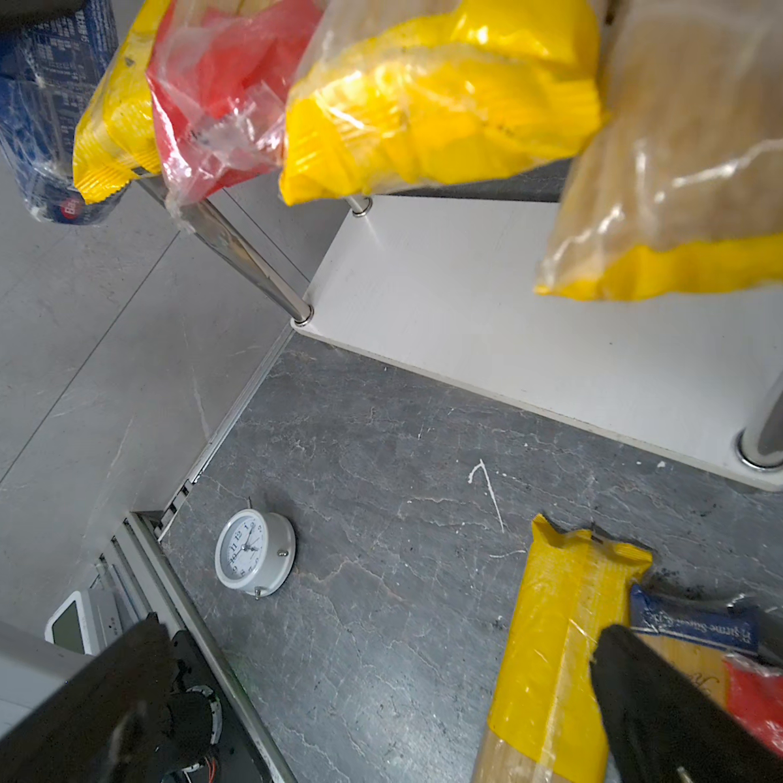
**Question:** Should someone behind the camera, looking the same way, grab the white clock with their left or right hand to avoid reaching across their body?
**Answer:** left

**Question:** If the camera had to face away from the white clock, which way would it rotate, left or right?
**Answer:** right

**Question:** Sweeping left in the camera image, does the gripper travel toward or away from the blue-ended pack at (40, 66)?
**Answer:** toward

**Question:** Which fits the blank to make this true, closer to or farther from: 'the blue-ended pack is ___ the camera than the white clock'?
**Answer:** closer to

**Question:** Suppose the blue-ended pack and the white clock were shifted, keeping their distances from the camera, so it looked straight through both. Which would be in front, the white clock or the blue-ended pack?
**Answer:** the blue-ended pack

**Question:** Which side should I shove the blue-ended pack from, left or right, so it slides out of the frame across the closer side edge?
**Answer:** right

